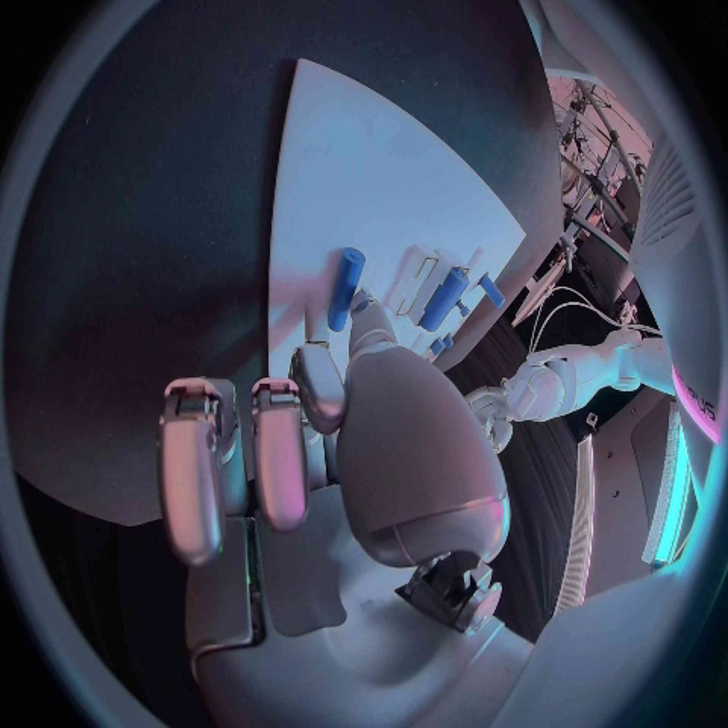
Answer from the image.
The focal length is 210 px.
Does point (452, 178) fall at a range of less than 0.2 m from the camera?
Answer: Yes
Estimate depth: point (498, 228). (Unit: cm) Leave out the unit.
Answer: 19.4
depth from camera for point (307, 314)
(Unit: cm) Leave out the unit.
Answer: 13.2
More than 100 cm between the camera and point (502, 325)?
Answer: Yes
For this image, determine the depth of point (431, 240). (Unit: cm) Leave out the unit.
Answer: 15.3
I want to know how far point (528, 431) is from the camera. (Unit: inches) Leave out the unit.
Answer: 51.8
